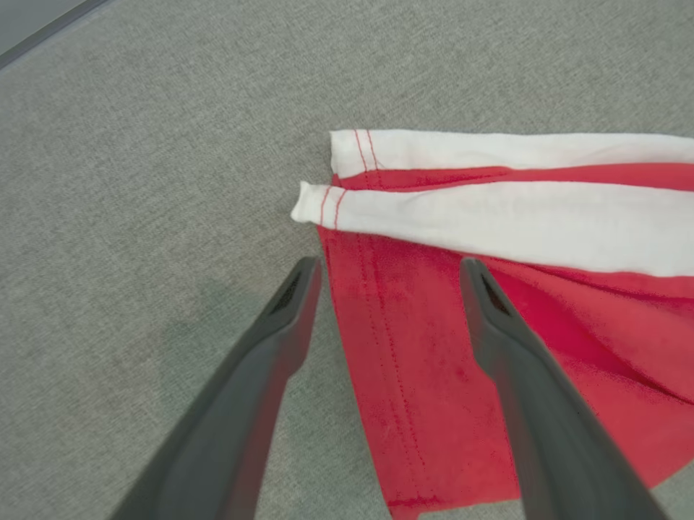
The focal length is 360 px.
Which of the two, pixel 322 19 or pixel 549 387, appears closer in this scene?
pixel 549 387

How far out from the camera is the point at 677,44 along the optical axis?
0.574 feet

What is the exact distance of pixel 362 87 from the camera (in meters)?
0.167

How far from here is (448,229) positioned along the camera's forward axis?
14.8cm

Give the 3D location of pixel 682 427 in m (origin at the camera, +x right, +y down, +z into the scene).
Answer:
(0.160, 0.081, 0.151)

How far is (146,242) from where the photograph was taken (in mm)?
161

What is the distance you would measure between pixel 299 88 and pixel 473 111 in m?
0.086

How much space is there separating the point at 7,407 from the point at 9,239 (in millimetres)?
73

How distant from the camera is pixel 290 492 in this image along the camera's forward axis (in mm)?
163

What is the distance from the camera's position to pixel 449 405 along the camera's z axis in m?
0.153

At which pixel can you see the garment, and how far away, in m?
(568, 237), 0.148 m

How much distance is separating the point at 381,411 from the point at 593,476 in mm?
113

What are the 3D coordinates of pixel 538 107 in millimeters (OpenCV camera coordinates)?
(98, -78, 169)

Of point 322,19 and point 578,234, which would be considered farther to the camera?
point 322,19

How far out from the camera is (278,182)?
16.4 centimetres

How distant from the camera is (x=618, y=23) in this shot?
17.3 centimetres

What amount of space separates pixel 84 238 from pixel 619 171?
0.245 meters

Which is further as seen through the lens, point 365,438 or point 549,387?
point 365,438
